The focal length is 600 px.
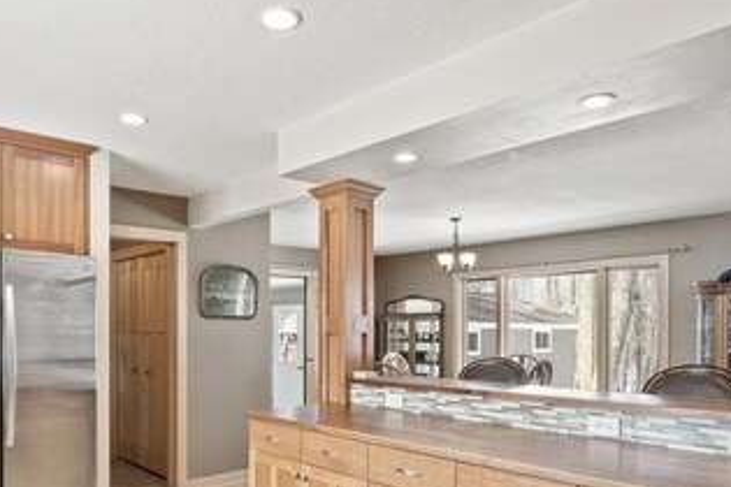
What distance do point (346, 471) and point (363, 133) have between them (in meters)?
1.56

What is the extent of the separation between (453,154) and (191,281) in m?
2.69

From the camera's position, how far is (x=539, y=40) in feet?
7.66

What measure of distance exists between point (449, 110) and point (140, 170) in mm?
2393

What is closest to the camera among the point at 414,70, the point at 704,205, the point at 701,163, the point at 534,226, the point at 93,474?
the point at 414,70

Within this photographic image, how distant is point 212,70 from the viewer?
2.63 metres

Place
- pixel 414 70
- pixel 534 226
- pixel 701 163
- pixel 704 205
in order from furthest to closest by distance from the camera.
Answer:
pixel 534 226 → pixel 704 205 → pixel 701 163 → pixel 414 70

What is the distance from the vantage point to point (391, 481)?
235cm

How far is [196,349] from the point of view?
4.87m

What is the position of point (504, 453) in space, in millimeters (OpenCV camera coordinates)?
(475, 743, 2092)

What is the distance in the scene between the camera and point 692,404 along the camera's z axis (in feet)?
7.36

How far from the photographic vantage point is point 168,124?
3.22 meters

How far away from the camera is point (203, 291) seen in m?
4.95

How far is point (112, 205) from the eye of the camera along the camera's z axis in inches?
176

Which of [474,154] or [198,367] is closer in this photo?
[474,154]

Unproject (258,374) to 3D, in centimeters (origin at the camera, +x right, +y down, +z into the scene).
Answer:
(-99, 121, 530)

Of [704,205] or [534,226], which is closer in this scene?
[704,205]

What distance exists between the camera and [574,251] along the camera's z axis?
7.16 meters

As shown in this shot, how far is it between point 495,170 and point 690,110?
1.30 m

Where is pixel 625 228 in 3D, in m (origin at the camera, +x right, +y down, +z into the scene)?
(2.66, -0.09, 6.77)

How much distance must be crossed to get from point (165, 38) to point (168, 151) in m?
1.46

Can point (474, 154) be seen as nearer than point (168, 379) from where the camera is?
Yes

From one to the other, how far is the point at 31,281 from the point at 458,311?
5.93 metres
